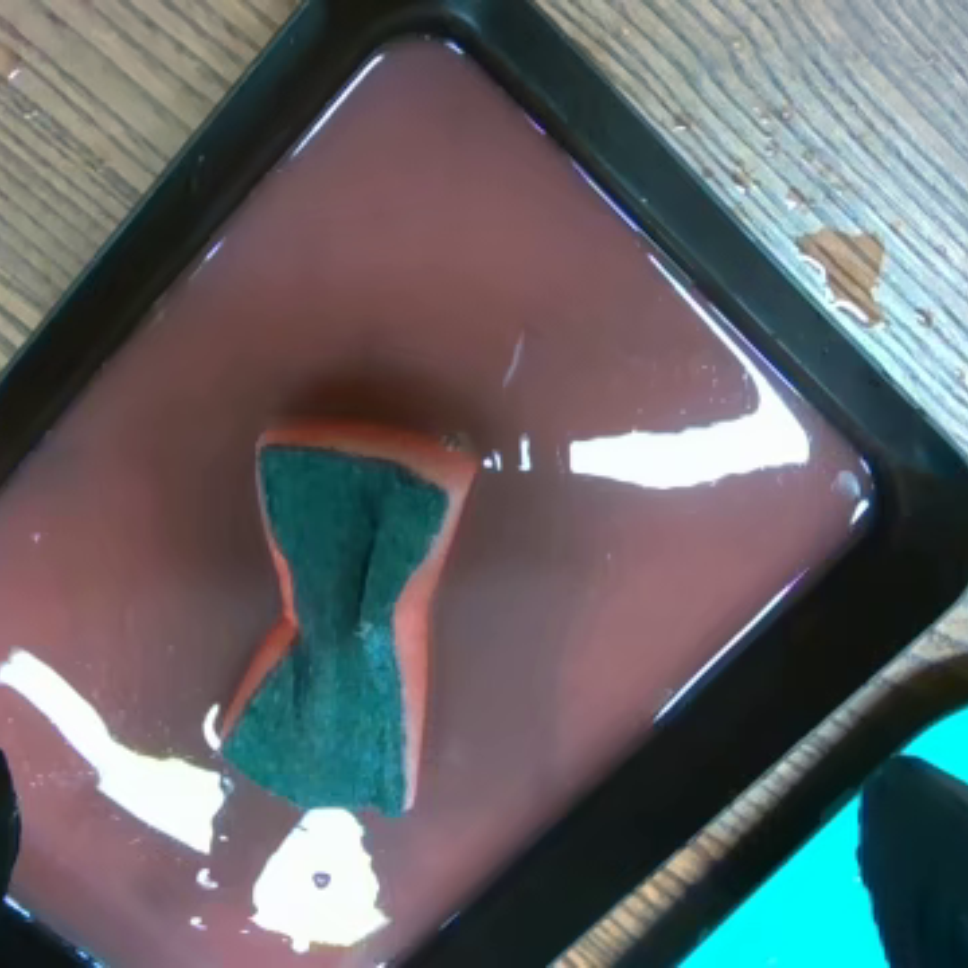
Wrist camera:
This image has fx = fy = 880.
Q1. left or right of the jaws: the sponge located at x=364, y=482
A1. Left.

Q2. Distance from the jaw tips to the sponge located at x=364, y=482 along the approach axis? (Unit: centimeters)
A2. ~10.7 cm.

